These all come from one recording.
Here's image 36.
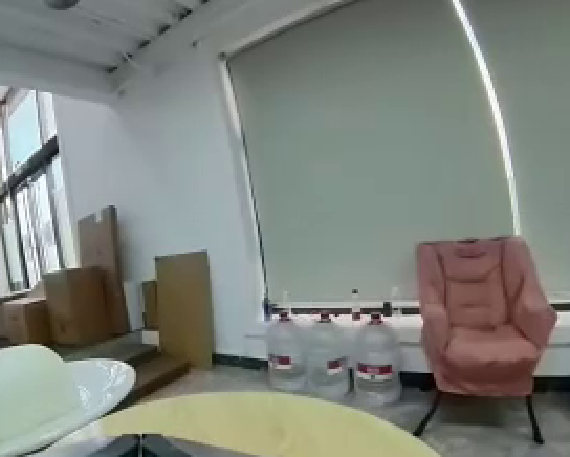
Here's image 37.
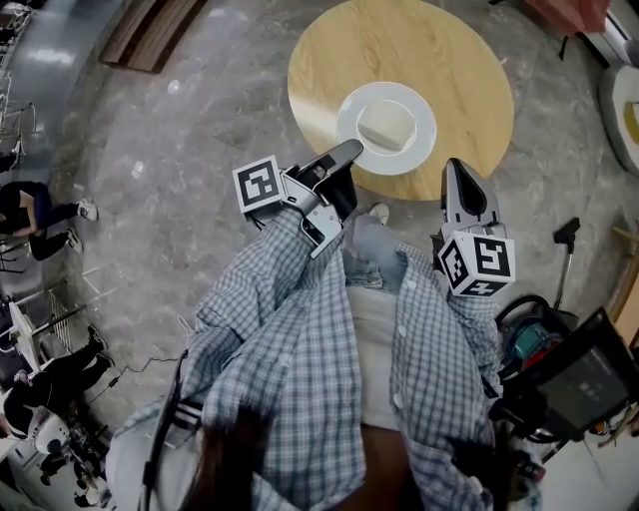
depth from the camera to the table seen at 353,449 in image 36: 0.40 metres
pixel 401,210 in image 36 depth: 2.14 metres
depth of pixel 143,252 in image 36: 2.80 metres
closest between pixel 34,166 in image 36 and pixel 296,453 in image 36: pixel 296,453 in image 36
